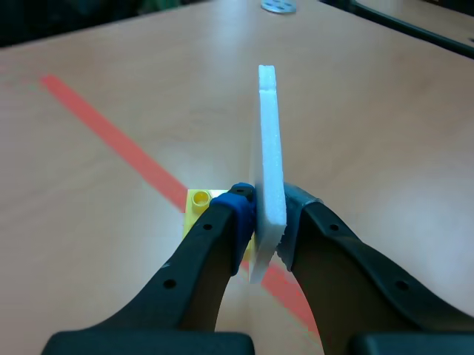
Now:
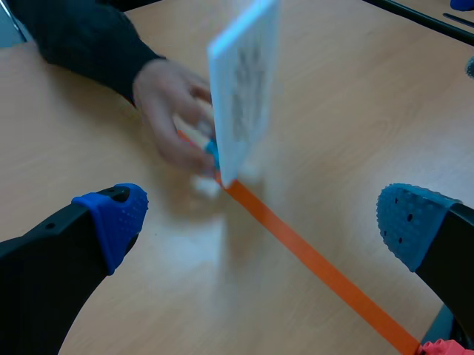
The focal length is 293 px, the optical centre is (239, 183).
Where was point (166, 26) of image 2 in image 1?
[159, 48]
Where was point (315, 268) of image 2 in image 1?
out of view
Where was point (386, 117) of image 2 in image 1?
[463, 167]
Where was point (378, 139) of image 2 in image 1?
[464, 198]
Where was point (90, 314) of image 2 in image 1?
out of view
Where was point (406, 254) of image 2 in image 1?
on the gripper
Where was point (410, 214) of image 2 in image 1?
on the gripper
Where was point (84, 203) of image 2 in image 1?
on the gripper
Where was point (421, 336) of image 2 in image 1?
out of view
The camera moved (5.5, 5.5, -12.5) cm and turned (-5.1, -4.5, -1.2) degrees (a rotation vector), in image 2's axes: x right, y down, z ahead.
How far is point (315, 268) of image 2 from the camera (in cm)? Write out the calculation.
In image 1: out of view, so can't triangulate
Depth ≈ 28.5 cm
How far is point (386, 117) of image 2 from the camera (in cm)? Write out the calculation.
In image 1: (463, 167)
Lens distortion: small
With the camera's turn undone = (463, 167) rotated by (5.1, 4.5, 1.2) degrees = (505, 144)
Shift in x = 505 − 386 = 119 px
Pixels from centre = 505 − 239 = 266 px
Depth = (focal length × move right − pixels from centre × move ahead) ÷ shift = (293 × 5.5 − 266 × (-12.5)) ÷ 119 = (1611.5 − (-3325)) ÷ 119 = 4936.5 ÷ 119 = 41.5 cm
